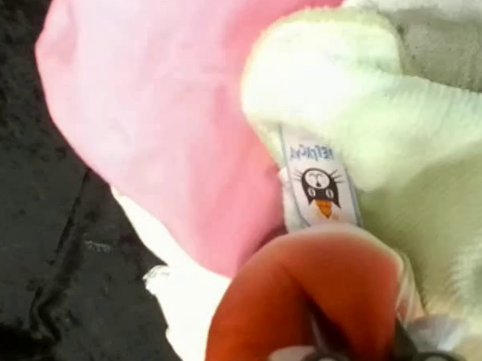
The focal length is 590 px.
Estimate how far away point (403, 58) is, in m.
0.18
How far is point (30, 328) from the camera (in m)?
0.34
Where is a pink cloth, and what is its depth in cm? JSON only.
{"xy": [153, 25], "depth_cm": 20.4}
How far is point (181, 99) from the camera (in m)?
0.21
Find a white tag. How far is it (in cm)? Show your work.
Location: (319, 179)
Opposite edges: (289, 181), (345, 170)
Size in the image = √((345 - 289)² + (181 - 170)²) = 57 px
Real size ≈ 1.8 cm
Depth = focal length · real size / size in the image = 590 · 1.8 / 57 = 18.6 cm
